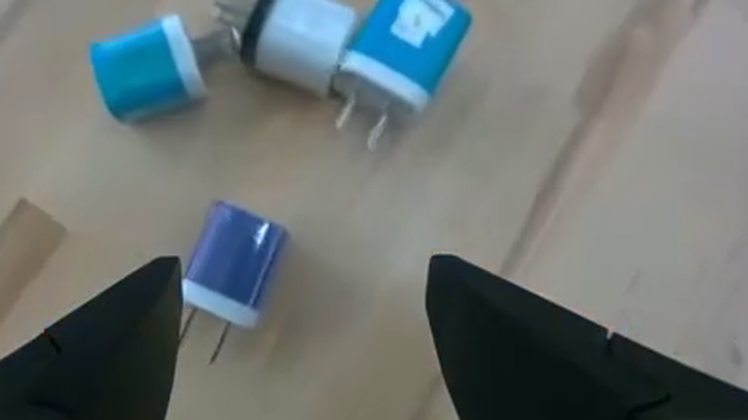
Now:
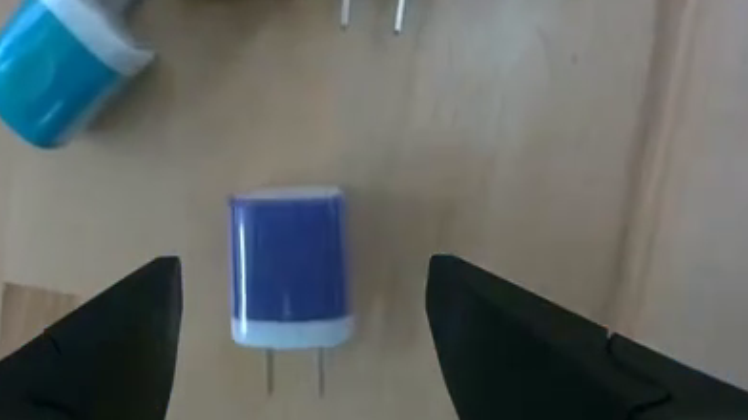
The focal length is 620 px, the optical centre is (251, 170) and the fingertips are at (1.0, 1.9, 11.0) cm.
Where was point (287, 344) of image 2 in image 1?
[208, 307]
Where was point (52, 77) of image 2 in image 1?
[145, 73]
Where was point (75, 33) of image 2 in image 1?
[173, 53]
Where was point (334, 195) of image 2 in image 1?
[286, 229]
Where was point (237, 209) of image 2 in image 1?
[220, 208]
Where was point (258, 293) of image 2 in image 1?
[206, 266]
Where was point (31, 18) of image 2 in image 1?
[150, 31]
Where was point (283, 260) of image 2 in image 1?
[233, 252]
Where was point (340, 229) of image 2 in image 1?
[277, 254]
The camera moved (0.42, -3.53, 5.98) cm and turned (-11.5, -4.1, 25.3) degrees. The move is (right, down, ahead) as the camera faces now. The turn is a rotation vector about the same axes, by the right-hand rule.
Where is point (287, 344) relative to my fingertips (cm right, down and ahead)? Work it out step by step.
Same point in image 1: (208, 307)
Lens distortion: small
With the camera's turn undone = (208, 307) rotated by (11.5, 4.1, -25.3) degrees = (286, 180)
Parallax in y = 180 - 344 = -164 px
Pixels from centre = 180 - 170 = 10 px
Depth = (focal length * move down - pixels from centre * move ahead) / parallax = (620 * (-3.53) - 10 * 5.98) / (-164) = (-2188.6 - 59.8) / (-164) = -2248.4 / (-164) = 13.7 cm
Right of the camera = (x - centre x) * depth / focal length = (287 - 251) * 13.7 / 620 = 0.8 cm
Down from the camera = (y - centre y) * depth / focal length = (344 - 170) * 13.7 / 620 = 3.8 cm
Offset = (right, down, depth) - fingertips = (0.8, 3.8, 13.7) - (1.0, 1.9, 11.0) = (-0.2, 1.9, 2.7) cm
If I closed now, would that point be between the fingertips? no
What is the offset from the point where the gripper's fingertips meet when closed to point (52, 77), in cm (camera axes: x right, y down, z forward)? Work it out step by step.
Same point in image 1: (145, 73)
Lens distortion: small
With the camera's turn undone = (145, 73) rotated by (11.5, 4.1, -25.3) degrees = (125, -6)
Parallax in y = -6 - 77 = -83 px
Pixels from centre = -6 - 170 = -176 px
Depth = (focal length * move down - pixels from centre * move ahead) / parallax = (620 * (-3.53) - (-176) * 5.98) / (-83) = (-2188.6 - (-1052.48)) / (-83) = -1136.12 / (-83) = 13.7 cm
Right of the camera = (x - centre x) * depth / focal length = (52 - 251) * 13.7 / 620 = -4.4 cm
Down from the camera = (y - centre y) * depth / focal length = (77 - 170) * 13.7 / 620 = -2.1 cm
Offset = (right, down, depth) - fingertips = (-4.4, -2.1, 13.7) - (1.0, 1.9, 11.0) = (-5.4, -4.0, 2.7) cm
If I closed now, would that point be between the fingertips? no
